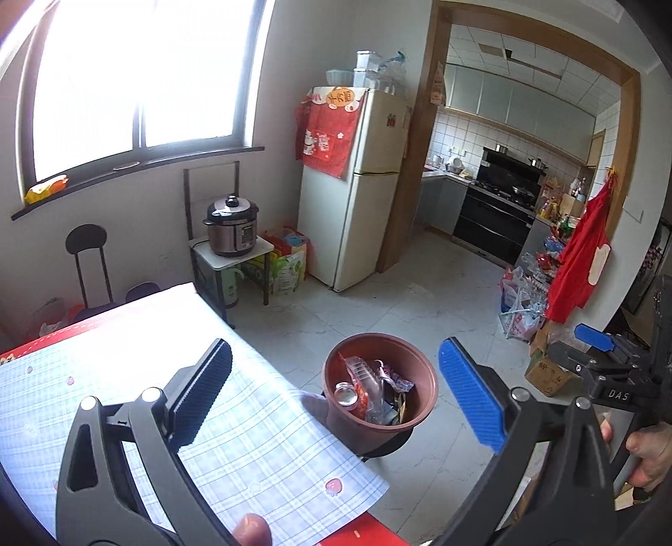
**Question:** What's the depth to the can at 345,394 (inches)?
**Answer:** Roughly 19.6 in.

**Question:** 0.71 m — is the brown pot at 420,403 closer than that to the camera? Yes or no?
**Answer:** yes

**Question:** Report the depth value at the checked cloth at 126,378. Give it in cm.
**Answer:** Close to 34.9 cm.

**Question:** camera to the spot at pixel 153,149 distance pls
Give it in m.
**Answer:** I'd say 1.049 m.

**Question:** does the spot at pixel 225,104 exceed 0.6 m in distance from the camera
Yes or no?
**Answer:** yes

